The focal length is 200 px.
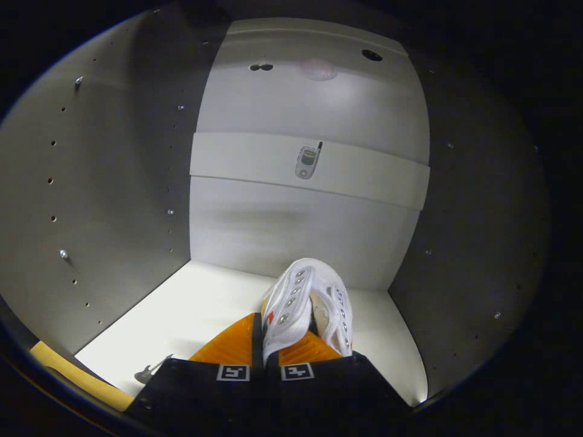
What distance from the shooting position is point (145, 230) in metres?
0.185

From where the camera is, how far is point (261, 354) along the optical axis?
0.079 metres

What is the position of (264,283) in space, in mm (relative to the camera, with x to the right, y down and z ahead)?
(-38, 109, 274)

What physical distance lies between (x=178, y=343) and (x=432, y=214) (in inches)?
13.46

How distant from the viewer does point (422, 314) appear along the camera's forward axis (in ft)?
0.586

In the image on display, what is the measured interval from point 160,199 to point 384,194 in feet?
0.977

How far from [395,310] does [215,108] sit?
44.1 cm

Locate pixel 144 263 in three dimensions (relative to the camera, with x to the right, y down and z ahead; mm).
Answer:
(-173, 60, 184)

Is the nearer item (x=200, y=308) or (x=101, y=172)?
(x=101, y=172)

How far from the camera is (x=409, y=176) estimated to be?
24.8cm

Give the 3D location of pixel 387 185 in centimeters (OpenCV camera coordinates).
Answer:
(13.6, -5.4, 25.5)

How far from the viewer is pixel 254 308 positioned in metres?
0.215

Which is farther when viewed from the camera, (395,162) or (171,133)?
(395,162)

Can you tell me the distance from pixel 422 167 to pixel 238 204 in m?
0.283

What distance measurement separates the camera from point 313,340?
3.66 inches

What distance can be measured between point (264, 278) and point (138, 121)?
0.294 meters

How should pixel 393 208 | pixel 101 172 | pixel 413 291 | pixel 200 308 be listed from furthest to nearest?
pixel 393 208
pixel 413 291
pixel 200 308
pixel 101 172

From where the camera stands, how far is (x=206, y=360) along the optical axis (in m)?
0.065

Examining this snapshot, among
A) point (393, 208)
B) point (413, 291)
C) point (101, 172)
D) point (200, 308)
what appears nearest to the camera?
point (101, 172)

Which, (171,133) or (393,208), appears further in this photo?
(393,208)

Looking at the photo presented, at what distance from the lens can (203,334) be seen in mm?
151

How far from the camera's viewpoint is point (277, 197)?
0.272m

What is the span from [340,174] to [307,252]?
0.137m
